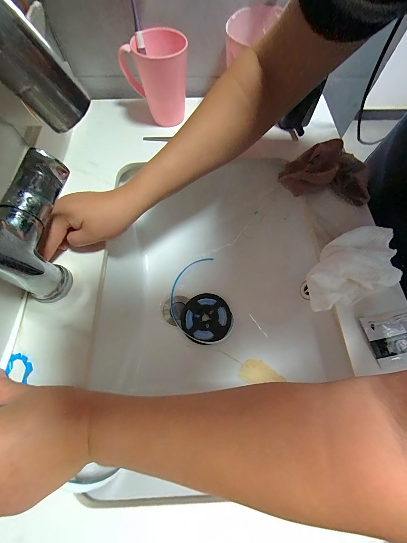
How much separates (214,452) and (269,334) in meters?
0.253

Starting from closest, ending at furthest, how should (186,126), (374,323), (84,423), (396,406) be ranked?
(396,406) → (84,423) → (374,323) → (186,126)

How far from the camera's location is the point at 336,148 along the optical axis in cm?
33.6

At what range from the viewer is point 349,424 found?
14.6cm

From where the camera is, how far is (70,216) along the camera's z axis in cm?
27.3

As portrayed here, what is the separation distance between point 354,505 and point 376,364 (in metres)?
0.176

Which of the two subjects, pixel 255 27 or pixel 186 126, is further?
pixel 255 27

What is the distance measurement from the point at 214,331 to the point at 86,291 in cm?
22.3

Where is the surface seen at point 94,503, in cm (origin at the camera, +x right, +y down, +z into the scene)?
(-10.4, 22.2, 21.6)

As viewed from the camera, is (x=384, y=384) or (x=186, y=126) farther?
(x=186, y=126)

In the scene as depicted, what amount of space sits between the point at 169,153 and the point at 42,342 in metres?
0.281

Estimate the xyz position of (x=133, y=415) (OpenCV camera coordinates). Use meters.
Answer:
(-0.064, 0.132, 0.207)

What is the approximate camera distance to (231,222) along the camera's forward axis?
17.98 inches

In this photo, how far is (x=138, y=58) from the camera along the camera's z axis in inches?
12.38

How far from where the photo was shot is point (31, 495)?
185 mm

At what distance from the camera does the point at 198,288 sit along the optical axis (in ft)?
1.506

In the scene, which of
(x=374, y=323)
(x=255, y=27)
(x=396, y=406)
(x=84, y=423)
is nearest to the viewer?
(x=396, y=406)

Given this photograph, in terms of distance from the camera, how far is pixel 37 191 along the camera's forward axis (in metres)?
0.233

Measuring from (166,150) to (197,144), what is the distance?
0.142ft

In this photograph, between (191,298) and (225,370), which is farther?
(191,298)

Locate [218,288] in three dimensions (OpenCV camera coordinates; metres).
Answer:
(0.031, 0.035, 0.456)

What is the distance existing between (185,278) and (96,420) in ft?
0.953

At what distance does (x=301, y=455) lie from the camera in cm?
14.5
